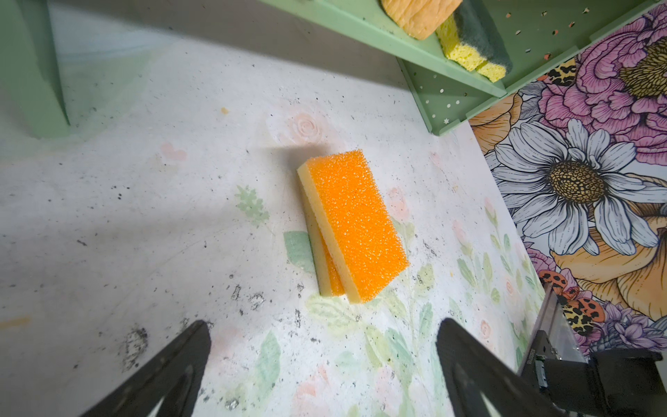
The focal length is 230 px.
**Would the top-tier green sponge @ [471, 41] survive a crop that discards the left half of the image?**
yes

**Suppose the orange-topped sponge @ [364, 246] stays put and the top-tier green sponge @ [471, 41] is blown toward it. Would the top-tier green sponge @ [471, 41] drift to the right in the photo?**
no

